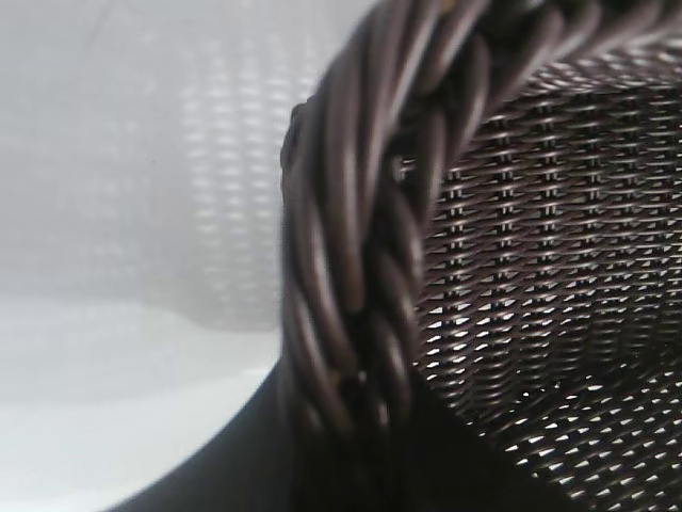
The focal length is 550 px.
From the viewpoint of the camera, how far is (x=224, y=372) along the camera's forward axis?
0.806ft

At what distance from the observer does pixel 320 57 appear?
229 mm

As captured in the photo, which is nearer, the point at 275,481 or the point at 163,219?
the point at 275,481

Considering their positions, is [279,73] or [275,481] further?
[279,73]

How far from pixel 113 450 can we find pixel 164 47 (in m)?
0.166

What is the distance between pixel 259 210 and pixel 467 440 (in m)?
0.171

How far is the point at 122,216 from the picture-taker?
0.700 ft

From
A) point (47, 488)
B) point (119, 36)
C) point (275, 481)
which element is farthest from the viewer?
point (47, 488)

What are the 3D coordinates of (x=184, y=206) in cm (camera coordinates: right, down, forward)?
(-6.5, -1.4, 22.2)

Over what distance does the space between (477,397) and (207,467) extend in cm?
18.0

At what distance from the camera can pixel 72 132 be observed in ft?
0.657

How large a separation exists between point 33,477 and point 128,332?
0.226 ft

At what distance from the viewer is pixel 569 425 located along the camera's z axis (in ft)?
0.765

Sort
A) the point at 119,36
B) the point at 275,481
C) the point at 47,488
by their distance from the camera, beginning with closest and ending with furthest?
the point at 275,481 < the point at 119,36 < the point at 47,488

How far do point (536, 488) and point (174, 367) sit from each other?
0.198m

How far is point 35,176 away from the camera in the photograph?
199 mm

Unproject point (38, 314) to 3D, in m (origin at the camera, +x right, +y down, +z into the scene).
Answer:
(-0.117, 0.027, 0.210)

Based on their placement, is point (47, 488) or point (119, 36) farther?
point (47, 488)

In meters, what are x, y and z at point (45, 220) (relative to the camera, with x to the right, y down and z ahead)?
(-0.111, -0.008, 0.203)

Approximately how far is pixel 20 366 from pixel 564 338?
221 mm

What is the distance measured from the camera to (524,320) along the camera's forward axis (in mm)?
233

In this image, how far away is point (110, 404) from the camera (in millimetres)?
229

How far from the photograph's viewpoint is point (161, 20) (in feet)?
0.666
